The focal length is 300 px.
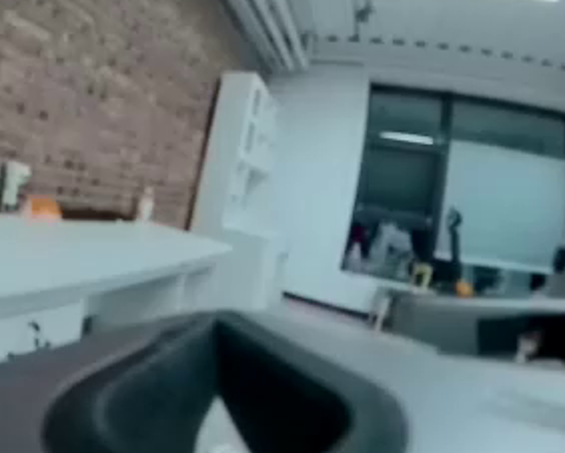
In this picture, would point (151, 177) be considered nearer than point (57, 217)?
No

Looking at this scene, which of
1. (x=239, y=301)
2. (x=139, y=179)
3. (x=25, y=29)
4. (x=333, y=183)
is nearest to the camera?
(x=25, y=29)

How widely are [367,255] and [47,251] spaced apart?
2928 mm

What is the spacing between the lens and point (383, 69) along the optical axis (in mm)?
2874

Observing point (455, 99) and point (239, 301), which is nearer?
point (239, 301)

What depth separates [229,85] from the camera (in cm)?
198.1

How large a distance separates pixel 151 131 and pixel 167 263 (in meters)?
0.928

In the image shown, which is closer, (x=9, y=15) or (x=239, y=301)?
(x=9, y=15)

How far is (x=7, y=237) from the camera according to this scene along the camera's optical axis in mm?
606

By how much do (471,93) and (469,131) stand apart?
0.440m

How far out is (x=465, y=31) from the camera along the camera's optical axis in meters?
2.394

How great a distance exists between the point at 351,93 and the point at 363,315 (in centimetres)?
221.2

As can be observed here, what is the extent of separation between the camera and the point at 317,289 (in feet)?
10.117

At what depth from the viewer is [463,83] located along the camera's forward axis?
112.70 inches

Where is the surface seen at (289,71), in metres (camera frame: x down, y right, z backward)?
(-1.655, 0.128, -3.002)

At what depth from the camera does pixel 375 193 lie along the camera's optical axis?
10.438ft

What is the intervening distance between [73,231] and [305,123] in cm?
256.7

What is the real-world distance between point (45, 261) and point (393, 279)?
310.2cm

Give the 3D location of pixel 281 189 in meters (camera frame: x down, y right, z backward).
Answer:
(-0.370, -0.004, -3.064)

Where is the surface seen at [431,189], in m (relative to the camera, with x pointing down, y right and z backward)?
(-0.341, 1.565, -3.121)

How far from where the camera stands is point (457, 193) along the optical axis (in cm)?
309.0

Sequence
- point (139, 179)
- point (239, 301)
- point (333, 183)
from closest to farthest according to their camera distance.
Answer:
point (139, 179), point (239, 301), point (333, 183)

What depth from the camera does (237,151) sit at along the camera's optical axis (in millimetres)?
1986
